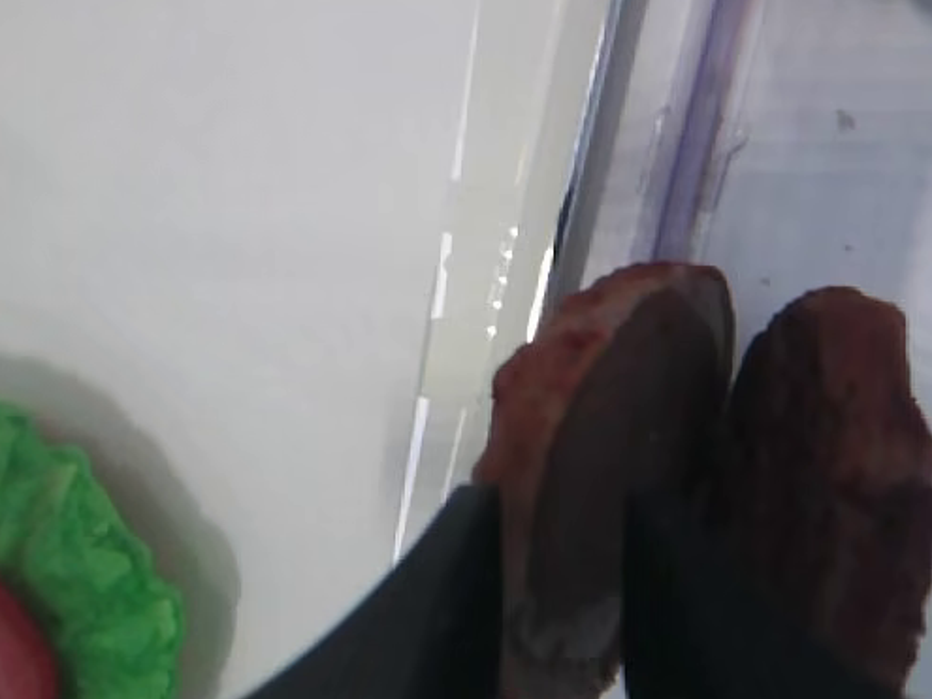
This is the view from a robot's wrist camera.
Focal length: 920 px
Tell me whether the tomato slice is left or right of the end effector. left
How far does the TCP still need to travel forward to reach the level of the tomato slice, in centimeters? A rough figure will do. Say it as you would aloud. five centimetres
